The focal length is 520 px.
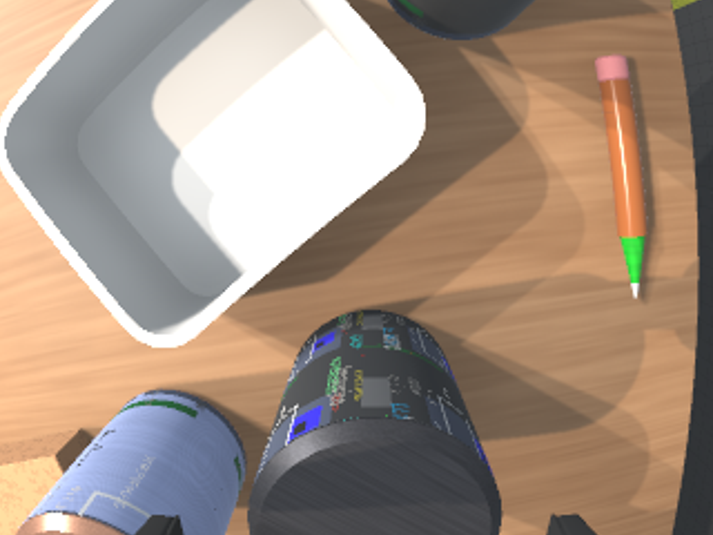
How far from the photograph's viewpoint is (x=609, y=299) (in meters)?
0.23

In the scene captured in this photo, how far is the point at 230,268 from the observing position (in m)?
0.22

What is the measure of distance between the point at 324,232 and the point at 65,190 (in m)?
0.11

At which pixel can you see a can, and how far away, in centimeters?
(373, 471), 12.4 centimeters

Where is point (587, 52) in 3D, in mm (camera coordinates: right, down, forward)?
(102, -100, 205)

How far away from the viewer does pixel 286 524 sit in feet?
0.42

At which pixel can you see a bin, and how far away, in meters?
(206, 123), 0.212 meters

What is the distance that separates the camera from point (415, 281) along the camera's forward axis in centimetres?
22.7

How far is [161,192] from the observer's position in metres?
0.22

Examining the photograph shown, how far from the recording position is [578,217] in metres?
0.22

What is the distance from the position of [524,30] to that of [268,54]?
11.1cm

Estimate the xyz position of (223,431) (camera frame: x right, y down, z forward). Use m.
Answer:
(-0.062, 0.075, 0.226)

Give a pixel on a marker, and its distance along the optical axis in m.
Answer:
(624, 161), 0.201 m

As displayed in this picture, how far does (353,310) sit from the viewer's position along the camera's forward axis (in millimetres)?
230

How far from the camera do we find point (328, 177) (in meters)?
0.22
